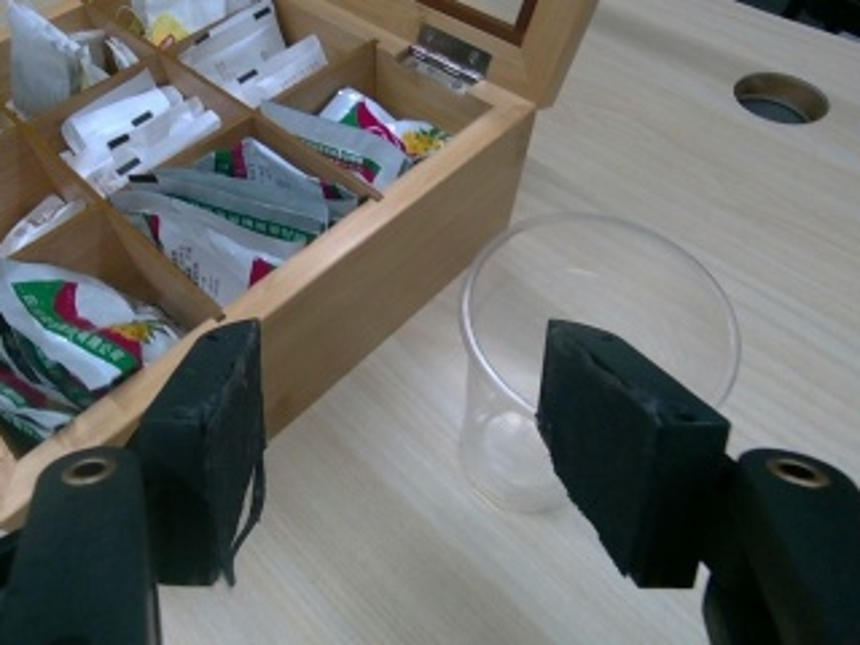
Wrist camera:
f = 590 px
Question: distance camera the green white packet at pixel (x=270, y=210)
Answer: 198 millimetres or so.

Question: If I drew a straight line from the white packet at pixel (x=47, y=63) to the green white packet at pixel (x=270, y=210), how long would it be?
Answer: Estimated: 130 millimetres.

